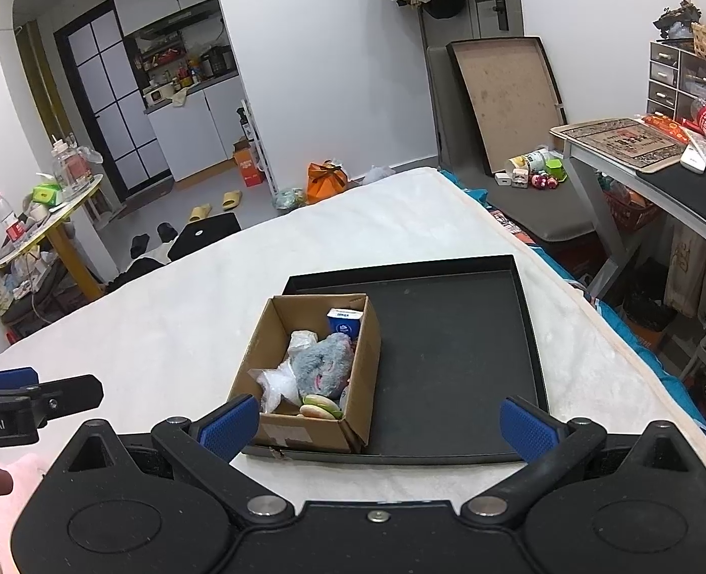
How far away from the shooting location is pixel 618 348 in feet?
1.352

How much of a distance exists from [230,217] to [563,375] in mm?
1388

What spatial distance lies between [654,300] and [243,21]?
171.1 centimetres

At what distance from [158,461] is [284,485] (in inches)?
15.02

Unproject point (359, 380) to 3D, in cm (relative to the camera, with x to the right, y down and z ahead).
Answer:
(0.6, 10.2, 40.4)

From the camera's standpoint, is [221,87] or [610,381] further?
[221,87]

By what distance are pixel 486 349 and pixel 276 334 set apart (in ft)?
0.949

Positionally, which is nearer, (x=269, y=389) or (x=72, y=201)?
(x=269, y=389)

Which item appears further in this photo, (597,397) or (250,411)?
(597,397)

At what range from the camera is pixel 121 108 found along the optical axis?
2413mm

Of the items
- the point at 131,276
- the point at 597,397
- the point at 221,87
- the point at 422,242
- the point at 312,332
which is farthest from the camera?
the point at 221,87

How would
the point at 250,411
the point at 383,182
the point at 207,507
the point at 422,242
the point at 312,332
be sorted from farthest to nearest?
the point at 383,182
the point at 422,242
the point at 312,332
the point at 250,411
the point at 207,507

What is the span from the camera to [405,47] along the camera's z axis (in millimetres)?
1484

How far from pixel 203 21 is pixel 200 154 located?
1.128 meters

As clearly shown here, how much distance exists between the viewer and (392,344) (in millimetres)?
525

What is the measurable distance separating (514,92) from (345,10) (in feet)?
3.027

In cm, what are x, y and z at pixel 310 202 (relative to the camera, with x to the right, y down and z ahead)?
(-19.5, -38.3, 165.9)

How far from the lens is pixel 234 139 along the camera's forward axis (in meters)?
2.506

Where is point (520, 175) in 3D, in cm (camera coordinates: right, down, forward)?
(40.8, -27.9, 83.3)

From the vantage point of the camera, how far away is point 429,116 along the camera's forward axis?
1.730 metres

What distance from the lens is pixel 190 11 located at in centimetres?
194.1

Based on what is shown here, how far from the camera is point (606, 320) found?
455 mm

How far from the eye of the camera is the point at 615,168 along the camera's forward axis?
398mm
